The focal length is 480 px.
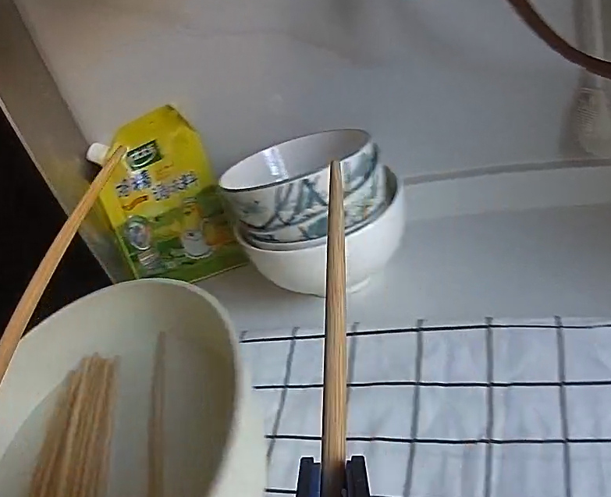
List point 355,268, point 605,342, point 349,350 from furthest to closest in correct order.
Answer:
1. point 355,268
2. point 349,350
3. point 605,342

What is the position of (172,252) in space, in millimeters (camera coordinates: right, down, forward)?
(-133, 0, 475)

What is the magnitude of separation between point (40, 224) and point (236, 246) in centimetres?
20.1

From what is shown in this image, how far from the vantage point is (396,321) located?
0.33 m

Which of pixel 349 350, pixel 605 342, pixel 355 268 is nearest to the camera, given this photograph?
pixel 605 342

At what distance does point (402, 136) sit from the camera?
0.42 metres

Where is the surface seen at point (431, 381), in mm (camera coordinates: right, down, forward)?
(81, 83, 291)

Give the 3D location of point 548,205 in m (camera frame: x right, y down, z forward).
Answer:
(0.228, -0.051, 0.418)

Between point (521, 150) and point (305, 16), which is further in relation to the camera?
point (521, 150)

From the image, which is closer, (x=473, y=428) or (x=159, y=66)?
(x=473, y=428)

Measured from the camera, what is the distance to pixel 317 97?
412mm

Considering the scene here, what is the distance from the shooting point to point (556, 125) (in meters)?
0.38

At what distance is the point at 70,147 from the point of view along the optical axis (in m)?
0.43

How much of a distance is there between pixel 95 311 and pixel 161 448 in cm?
14.4

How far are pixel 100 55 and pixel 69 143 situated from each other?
0.09 meters

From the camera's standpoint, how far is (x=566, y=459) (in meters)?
0.22

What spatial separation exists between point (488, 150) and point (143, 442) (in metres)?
0.38

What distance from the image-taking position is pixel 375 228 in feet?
1.11

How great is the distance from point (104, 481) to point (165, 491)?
0.184ft

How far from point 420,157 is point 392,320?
175mm

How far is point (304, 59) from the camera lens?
39.3 cm

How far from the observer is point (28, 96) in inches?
15.03
